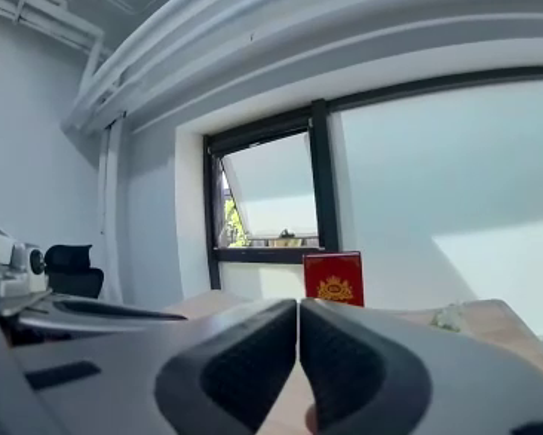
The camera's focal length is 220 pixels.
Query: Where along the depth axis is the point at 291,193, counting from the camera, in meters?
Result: 1.46
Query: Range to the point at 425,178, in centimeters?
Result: 99
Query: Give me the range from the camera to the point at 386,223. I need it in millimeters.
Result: 1113
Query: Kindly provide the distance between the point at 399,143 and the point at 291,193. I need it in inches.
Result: 29
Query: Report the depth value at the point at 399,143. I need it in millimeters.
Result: 1042
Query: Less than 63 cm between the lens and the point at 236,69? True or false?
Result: False
